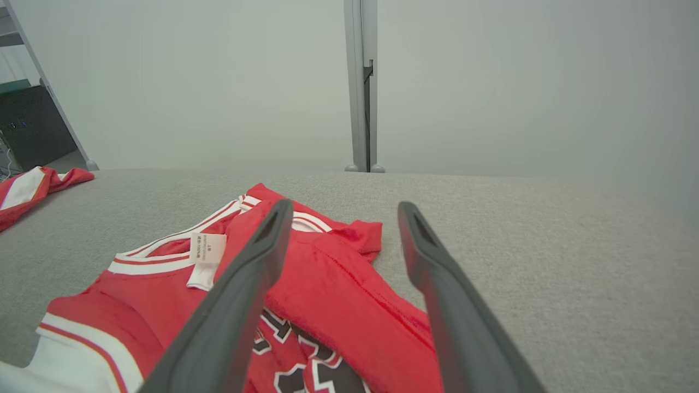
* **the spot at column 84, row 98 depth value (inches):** 30.9
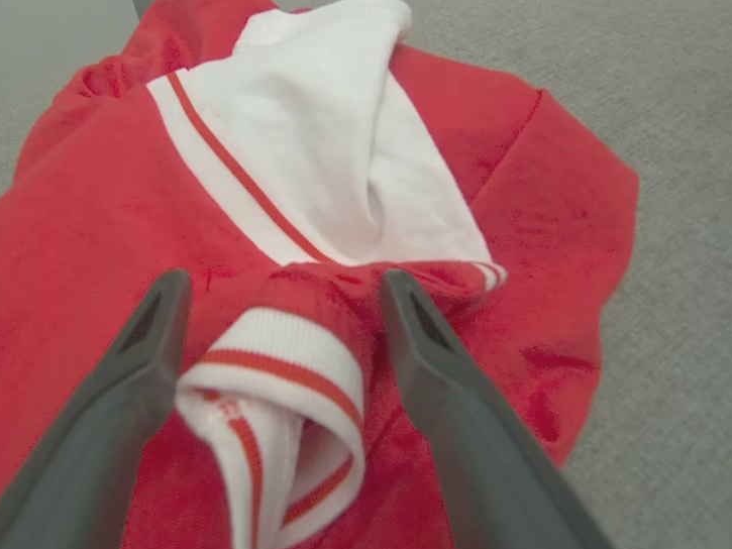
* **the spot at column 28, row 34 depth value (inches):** 19.1
